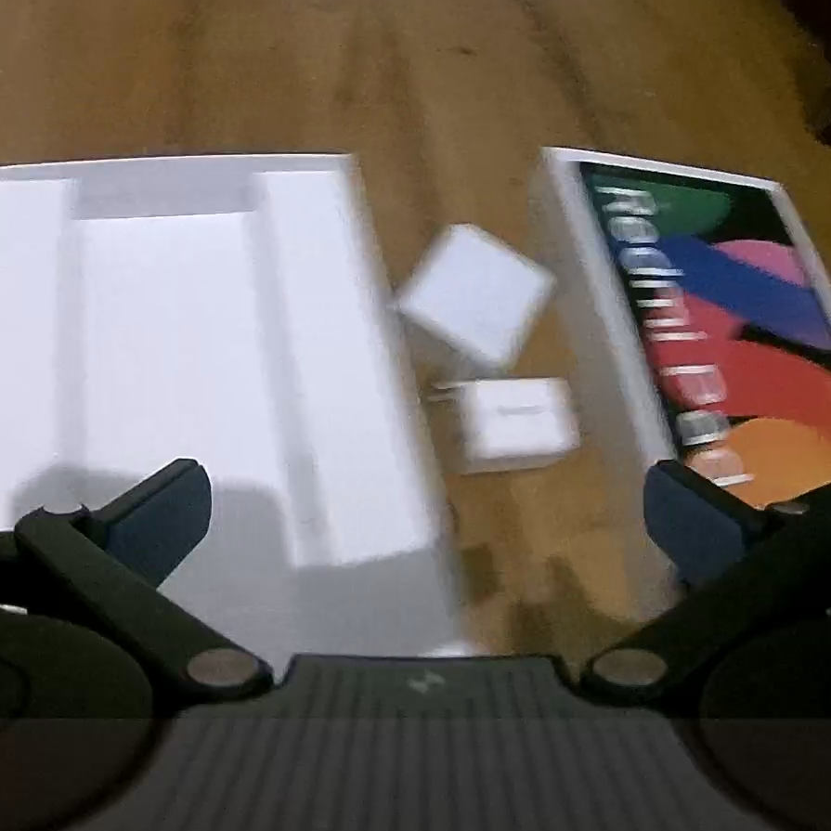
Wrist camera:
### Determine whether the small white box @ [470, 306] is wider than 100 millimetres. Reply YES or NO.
NO

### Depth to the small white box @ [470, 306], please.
297 millimetres

